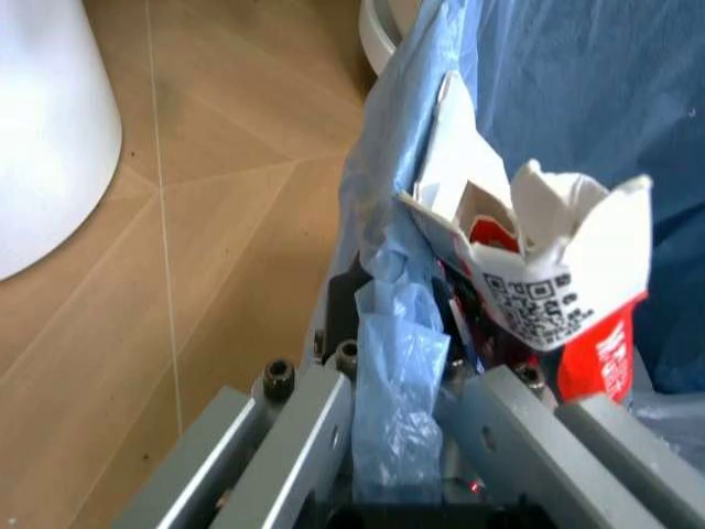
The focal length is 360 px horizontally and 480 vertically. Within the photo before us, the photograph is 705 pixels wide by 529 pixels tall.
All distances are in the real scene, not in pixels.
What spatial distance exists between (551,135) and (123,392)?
45.0cm

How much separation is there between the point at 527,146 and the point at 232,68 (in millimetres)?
588

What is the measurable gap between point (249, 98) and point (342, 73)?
0.588 ft

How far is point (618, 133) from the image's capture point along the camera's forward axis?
0.557 ft

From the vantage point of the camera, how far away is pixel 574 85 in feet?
0.54

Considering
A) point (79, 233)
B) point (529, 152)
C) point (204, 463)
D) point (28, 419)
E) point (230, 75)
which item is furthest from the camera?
point (230, 75)

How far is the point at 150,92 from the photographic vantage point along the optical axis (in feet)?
1.92

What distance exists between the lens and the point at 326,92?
0.65 meters

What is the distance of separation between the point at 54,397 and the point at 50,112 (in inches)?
9.08

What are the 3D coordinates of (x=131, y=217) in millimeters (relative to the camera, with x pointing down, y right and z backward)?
(-51, -301, -489)

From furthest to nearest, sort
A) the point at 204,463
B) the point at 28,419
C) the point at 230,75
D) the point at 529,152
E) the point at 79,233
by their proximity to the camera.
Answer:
the point at 230,75, the point at 79,233, the point at 28,419, the point at 529,152, the point at 204,463

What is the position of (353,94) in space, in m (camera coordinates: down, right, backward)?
(-0.239, 0.006, -0.658)

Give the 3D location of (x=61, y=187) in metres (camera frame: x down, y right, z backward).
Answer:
(-0.070, -0.343, -0.420)

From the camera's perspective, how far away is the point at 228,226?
0.51 m

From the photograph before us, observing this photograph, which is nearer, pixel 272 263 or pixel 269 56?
pixel 272 263

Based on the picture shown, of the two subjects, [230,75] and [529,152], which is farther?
[230,75]

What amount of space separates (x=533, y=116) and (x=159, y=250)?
462 mm

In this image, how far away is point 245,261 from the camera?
0.49m

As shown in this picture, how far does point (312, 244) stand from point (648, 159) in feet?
1.31

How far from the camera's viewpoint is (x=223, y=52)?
0.65m

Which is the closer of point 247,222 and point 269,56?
point 247,222

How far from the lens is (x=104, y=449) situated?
37.7cm

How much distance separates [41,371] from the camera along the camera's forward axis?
1.298 ft
